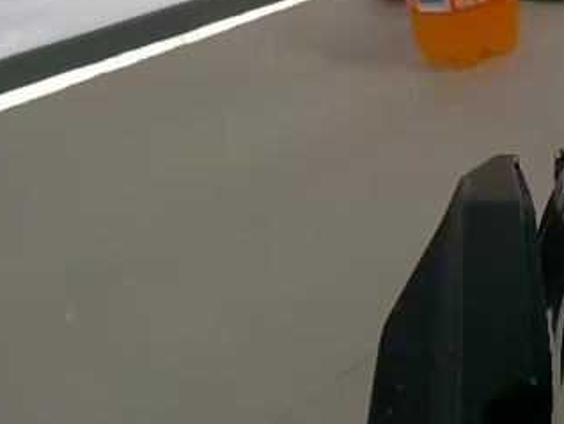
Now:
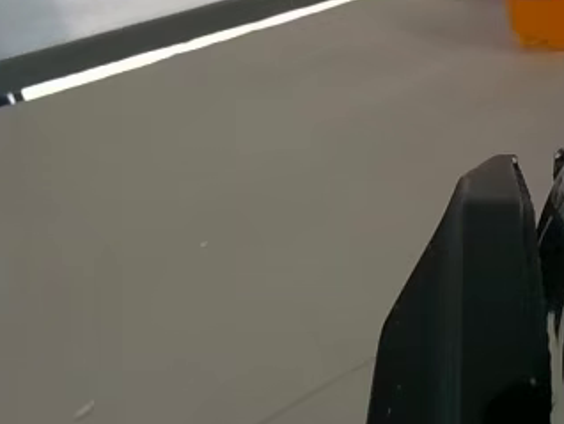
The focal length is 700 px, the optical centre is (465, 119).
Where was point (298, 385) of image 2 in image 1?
out of view
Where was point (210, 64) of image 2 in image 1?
[100, 96]
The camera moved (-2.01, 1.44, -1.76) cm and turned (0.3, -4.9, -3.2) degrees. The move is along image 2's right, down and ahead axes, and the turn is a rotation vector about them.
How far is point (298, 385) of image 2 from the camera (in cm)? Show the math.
Match in image 1: out of view, so can't triangulate
Depth by eye ≈ 19.4 cm
